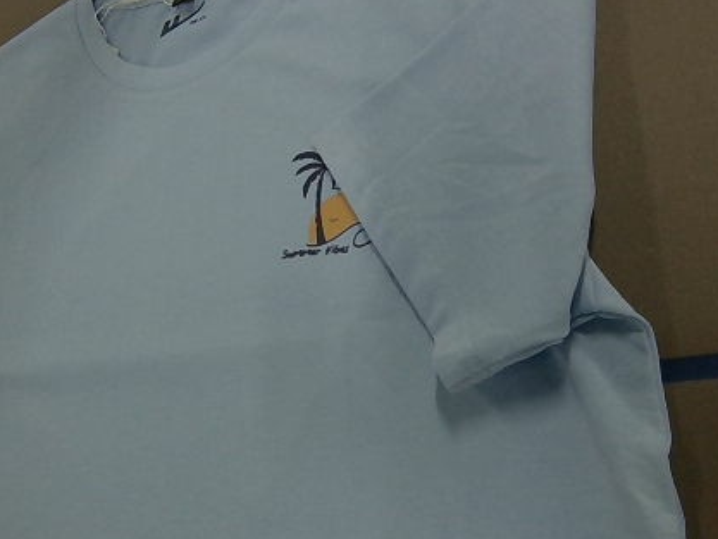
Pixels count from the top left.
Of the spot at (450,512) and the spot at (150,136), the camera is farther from the spot at (150,136).
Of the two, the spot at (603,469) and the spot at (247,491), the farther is the spot at (247,491).
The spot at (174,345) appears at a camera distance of 44 centimeters.
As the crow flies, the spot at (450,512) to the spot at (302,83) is 25 centimeters.
